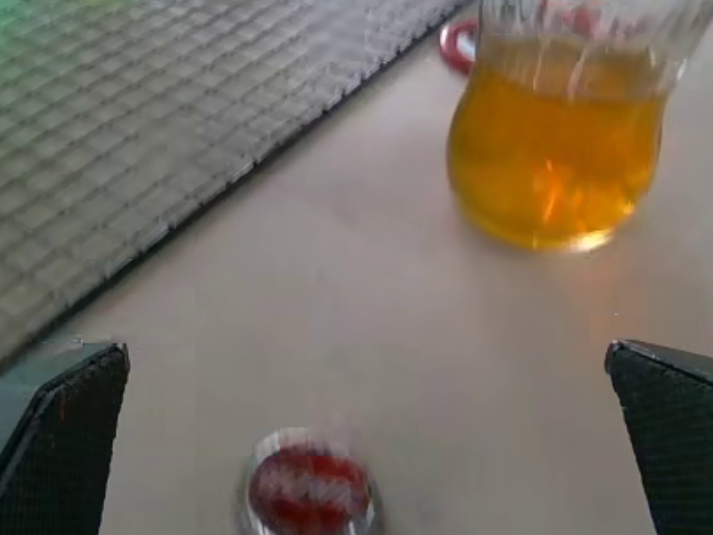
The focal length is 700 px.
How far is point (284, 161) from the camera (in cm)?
20.4
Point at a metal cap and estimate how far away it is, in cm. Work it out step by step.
Pixel: (310, 509)
Endpoints: (244, 477), (377, 534)
Size in pixels = √((377 − 244)² + (534 − 477)²) = 145 px
Actual size ≈ 2.7 cm
Depth = focal length × actual size ÷ size in pixels = 700 × 2.7 ÷ 145 = 13.0 cm
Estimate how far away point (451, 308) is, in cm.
16.6
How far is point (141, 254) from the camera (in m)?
0.176
